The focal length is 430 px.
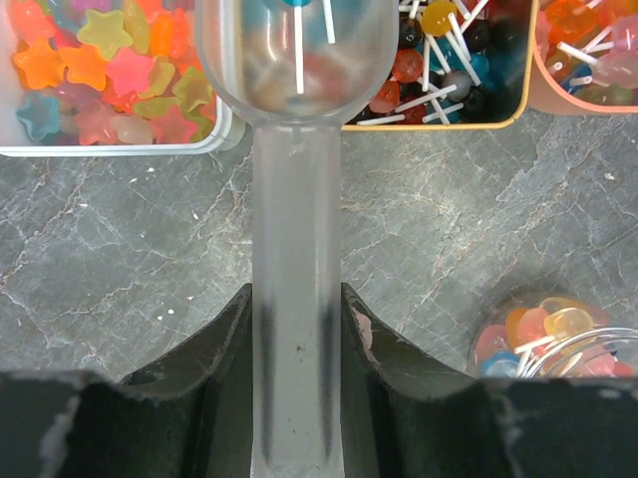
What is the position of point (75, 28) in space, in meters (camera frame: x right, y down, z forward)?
(-0.106, -0.092, 0.182)

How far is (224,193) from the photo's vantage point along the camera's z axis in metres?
0.223

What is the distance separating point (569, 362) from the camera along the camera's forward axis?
21.9 cm

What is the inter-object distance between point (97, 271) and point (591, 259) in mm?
270

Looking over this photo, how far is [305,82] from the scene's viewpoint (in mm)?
114

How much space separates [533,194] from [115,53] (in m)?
0.216

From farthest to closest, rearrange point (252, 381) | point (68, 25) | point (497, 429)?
point (68, 25) > point (252, 381) > point (497, 429)

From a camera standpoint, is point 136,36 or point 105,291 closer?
point 136,36

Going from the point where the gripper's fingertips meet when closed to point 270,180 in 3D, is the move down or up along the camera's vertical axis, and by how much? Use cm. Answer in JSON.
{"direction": "up", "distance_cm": 3.5}

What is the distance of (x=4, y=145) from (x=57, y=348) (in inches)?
4.95

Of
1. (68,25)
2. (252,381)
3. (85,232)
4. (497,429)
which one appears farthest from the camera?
(85,232)

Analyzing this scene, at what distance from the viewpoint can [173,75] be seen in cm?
19.1

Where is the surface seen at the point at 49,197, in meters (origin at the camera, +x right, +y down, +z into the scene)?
(-0.141, -0.022, 0.219)

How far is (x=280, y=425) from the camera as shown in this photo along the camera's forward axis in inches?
4.56

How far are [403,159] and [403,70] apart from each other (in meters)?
0.047

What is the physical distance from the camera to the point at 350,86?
4.57 inches

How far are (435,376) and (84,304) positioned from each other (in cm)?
21.8

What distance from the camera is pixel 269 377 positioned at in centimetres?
11.8

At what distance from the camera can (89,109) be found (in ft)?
0.618

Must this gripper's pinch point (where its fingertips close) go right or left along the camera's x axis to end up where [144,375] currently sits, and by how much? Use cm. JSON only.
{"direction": "left", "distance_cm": 2.3}

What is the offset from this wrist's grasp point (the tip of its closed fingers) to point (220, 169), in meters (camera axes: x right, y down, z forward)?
(-0.043, -0.055, 0.071)

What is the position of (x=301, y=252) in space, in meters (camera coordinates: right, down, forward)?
(-0.005, 0.004, 0.119)

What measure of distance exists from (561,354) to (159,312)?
0.208 meters

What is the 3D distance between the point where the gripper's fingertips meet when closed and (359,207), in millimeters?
91

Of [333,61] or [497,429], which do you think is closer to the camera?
[497,429]

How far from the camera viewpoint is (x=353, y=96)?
4.61 inches

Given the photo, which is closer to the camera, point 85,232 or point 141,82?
point 141,82
